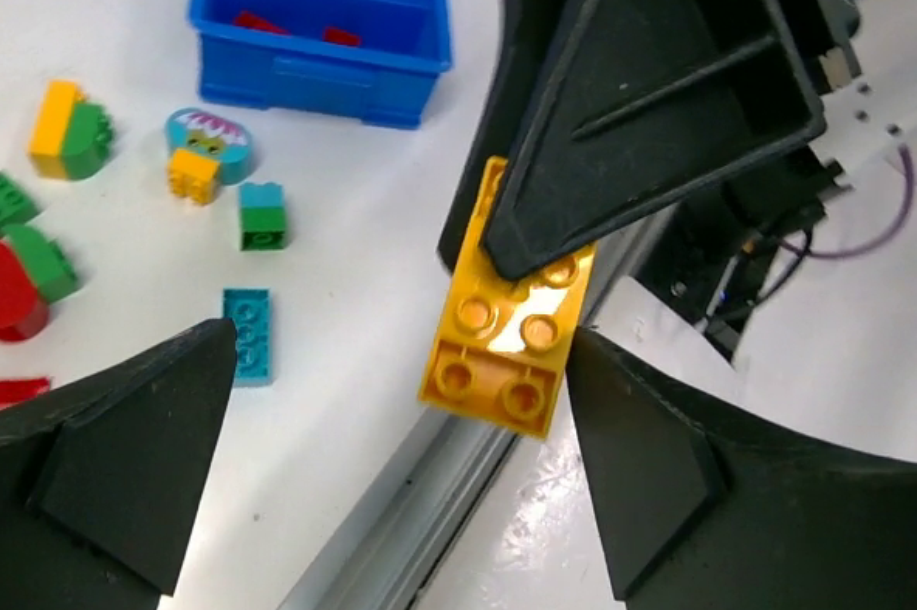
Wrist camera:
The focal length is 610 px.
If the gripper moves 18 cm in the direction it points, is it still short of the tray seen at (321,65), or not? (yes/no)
Yes
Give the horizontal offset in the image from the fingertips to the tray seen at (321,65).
Left: 7.2 cm
